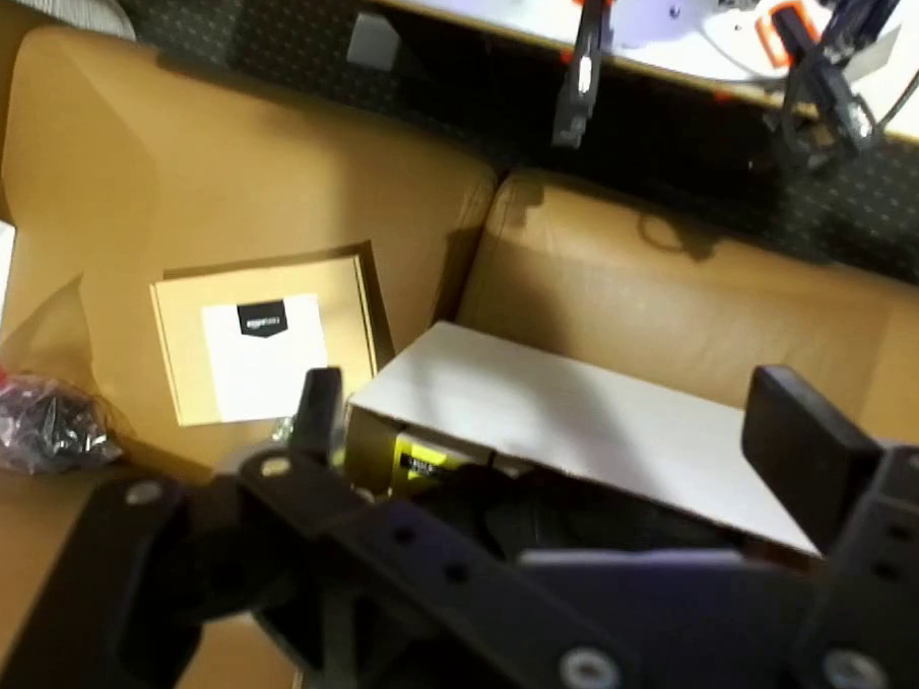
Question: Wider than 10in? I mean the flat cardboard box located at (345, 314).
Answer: No.

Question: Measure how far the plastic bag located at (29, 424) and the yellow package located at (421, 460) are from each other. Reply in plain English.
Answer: In the real scene, the plastic bag located at (29, 424) and the yellow package located at (421, 460) are separated by 18.4in, point to point.

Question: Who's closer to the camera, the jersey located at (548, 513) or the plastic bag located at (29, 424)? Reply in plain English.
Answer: Out of the jersey located at (548, 513) and the plastic bag located at (29, 424), closest to the camera is the jersey.

